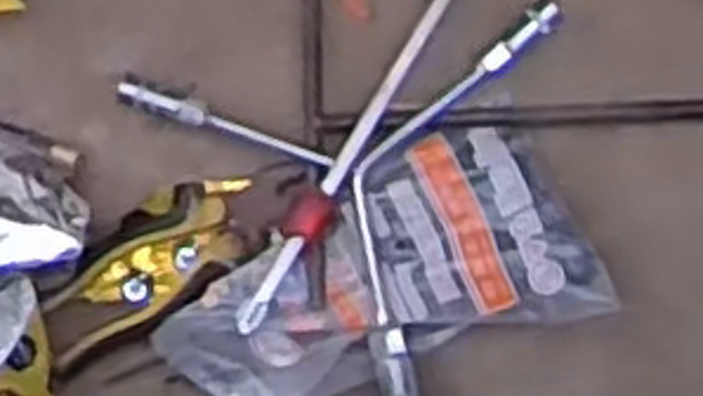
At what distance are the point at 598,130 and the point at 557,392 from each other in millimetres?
142

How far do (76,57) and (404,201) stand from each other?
0.672ft

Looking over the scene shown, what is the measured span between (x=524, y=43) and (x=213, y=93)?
6.81 inches

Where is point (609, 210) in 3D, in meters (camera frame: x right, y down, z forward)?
(0.139, 0.007, 0.793)

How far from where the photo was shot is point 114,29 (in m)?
0.819

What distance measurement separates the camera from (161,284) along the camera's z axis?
0.818 m

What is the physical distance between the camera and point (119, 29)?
32.24 inches

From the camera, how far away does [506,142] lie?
78.6 cm

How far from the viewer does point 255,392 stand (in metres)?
0.757

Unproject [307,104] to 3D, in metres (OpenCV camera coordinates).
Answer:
(-0.024, -0.051, 0.801)

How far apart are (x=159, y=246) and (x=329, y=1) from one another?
0.168 metres

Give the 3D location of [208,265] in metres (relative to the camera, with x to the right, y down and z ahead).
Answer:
(-0.078, 0.037, 0.800)

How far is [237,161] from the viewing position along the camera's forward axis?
0.807 metres

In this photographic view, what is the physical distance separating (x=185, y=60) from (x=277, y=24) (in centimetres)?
5.6

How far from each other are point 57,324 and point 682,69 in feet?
1.207

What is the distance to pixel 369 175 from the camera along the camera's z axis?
31.19 inches

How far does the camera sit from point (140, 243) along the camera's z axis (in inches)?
32.20

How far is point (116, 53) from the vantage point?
81.9 centimetres
